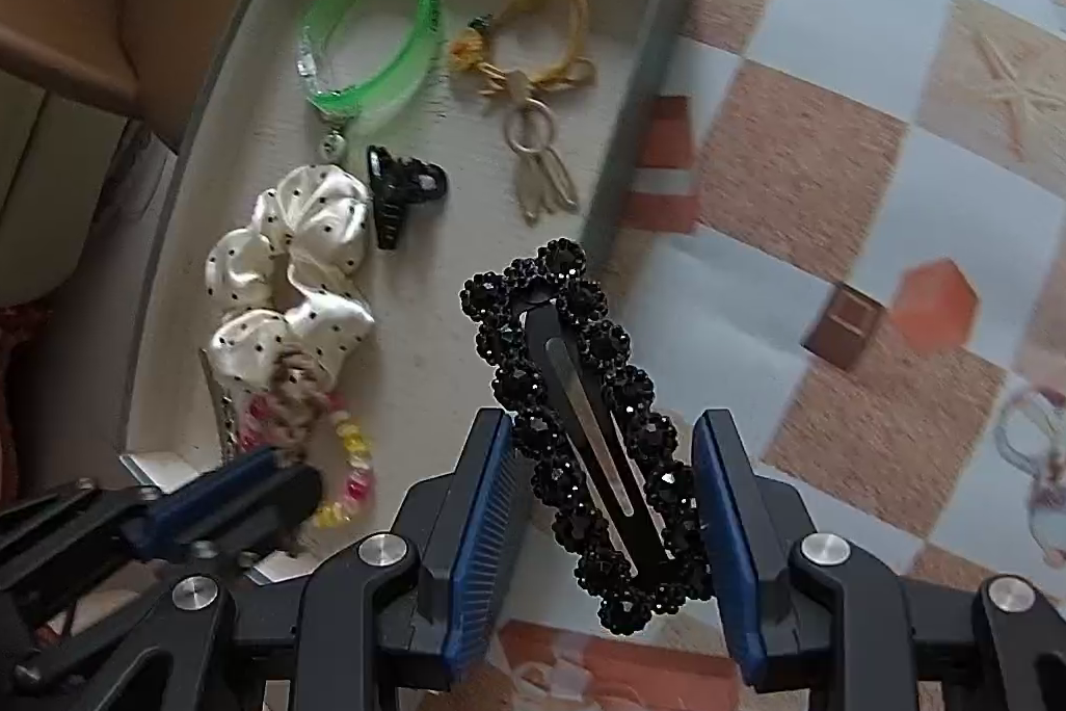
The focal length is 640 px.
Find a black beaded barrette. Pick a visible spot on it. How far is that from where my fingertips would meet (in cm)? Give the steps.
Where the fingertips would meet: at (606, 447), depth ≈ 12.9 cm
Black beaded barrette: at (591, 430), depth ≈ 11.9 cm
Forward = object depth − fingertip depth = 11.9 − 12.9 = -1.0 cm
Right of the fingertips ≈ -0.3 cm
Down from the fingertips ≈ -0.6 cm
Total distance = √(forward² + right² + down²) = √((-1.0)² + (-0.3)² + (-0.6)²) = 1.2 cm
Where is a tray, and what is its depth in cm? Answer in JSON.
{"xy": [418, 384], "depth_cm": 23.8}
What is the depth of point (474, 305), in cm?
13.1
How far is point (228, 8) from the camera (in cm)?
49.0
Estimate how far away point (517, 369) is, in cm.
12.4
